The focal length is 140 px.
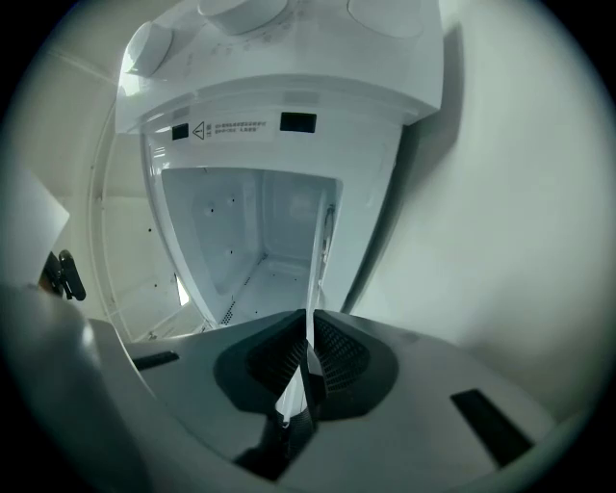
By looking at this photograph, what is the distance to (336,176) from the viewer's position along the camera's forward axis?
87 mm

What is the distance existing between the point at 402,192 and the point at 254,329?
138mm

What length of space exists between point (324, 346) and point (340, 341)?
0.02 metres

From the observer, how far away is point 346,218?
10.1 centimetres

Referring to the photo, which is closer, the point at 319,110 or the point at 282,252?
the point at 319,110

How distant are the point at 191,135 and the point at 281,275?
0.37 metres

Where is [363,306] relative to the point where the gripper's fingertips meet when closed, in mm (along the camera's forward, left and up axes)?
(37, -64, -14)

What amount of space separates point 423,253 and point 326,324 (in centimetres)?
7.3

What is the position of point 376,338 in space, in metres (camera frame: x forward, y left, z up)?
(0.065, -0.035, -0.050)

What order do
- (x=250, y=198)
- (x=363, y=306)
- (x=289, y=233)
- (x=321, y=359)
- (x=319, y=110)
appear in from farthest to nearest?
(x=289, y=233) → (x=250, y=198) → (x=363, y=306) → (x=321, y=359) → (x=319, y=110)

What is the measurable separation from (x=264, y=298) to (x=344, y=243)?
28.4 cm

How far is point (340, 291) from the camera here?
141 millimetres

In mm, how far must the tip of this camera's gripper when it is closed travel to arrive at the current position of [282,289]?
272

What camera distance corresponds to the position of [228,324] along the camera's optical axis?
0.800 feet

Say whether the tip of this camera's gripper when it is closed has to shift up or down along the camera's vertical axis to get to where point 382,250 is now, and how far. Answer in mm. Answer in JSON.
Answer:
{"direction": "up", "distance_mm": 47}

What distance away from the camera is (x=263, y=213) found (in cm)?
37.9

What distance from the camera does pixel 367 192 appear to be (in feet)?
0.29

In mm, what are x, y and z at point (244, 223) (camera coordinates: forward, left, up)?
(338, 160, 49)

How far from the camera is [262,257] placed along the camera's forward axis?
16.85 inches

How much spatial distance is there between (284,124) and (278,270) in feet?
1.25

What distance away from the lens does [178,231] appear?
13.5 centimetres

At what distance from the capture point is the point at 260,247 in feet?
1.38

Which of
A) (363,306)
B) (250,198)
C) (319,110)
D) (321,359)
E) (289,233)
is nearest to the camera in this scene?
(319,110)

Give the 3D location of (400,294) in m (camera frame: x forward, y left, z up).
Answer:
(0.085, -0.060, -0.034)

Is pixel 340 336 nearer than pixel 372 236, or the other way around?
pixel 340 336

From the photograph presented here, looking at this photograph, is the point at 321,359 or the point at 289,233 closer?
the point at 321,359

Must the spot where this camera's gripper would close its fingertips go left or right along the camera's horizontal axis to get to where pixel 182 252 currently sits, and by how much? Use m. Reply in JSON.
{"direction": "left", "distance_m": 0.150}
